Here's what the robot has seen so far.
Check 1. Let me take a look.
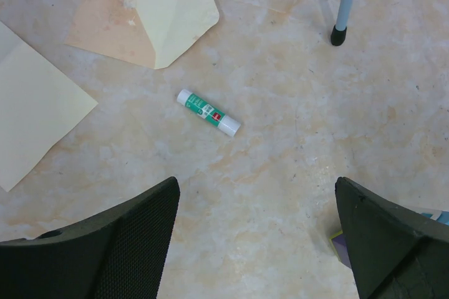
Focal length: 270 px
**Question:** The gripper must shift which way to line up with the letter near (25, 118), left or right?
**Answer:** Left, judging by the image.

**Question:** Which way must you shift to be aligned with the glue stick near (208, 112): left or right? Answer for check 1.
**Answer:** Left.

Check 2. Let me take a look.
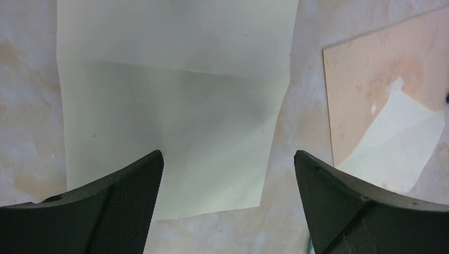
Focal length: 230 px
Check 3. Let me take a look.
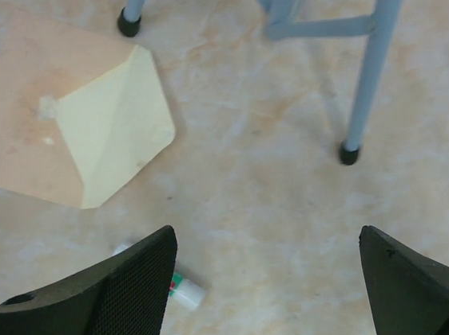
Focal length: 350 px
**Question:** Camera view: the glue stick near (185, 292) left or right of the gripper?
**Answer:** Confirmed: left.

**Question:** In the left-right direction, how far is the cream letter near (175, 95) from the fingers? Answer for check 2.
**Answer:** 3.4 centimetres to the left, approximately.

